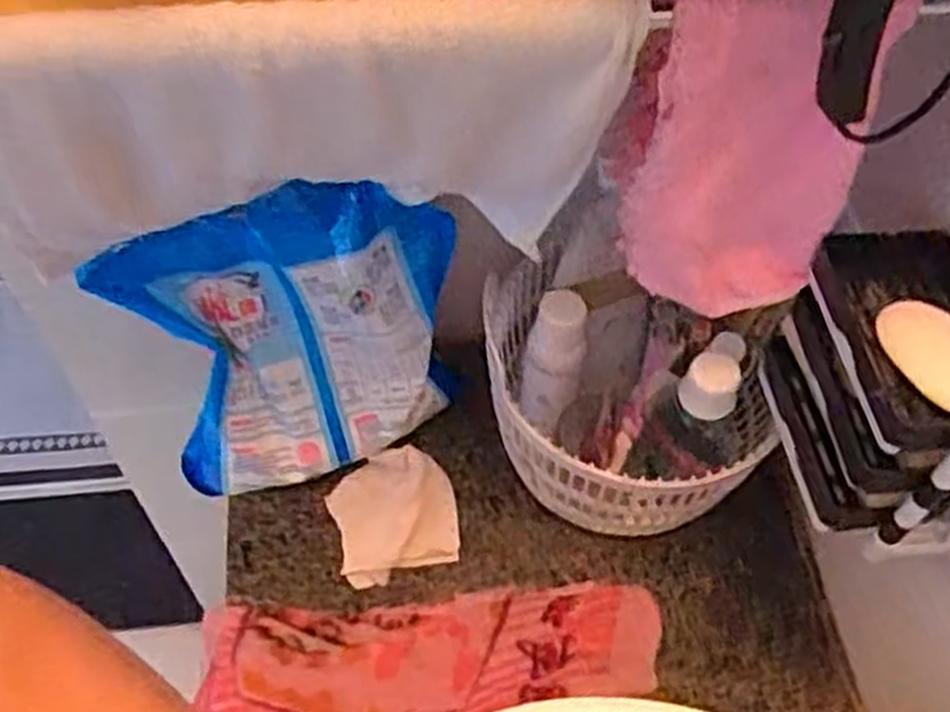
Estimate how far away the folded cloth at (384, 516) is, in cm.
71.9
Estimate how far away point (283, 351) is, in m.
0.622
